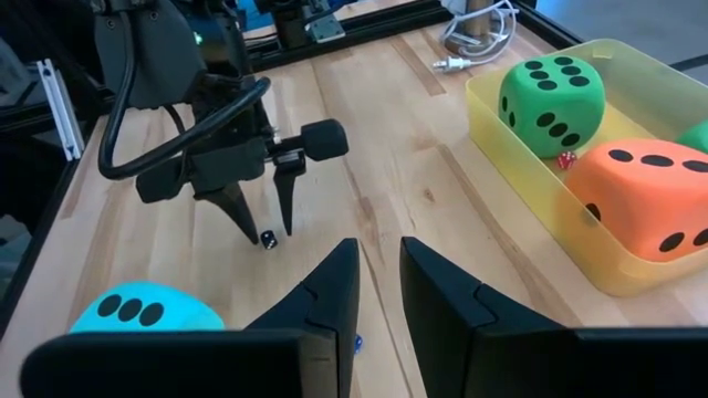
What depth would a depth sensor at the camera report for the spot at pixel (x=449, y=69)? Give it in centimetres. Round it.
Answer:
about 52 cm
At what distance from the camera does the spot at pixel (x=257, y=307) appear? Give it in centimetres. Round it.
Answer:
about 33 cm
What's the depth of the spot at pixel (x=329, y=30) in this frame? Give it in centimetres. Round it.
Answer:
about 62 cm
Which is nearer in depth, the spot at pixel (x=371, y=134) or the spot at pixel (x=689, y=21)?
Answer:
the spot at pixel (x=371, y=134)
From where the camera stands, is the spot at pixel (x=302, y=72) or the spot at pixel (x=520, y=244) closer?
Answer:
the spot at pixel (x=520, y=244)
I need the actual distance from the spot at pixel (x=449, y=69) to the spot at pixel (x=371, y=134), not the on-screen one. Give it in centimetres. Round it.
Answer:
about 17 cm
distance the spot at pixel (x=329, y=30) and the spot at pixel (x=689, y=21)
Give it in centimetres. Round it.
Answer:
about 254 cm
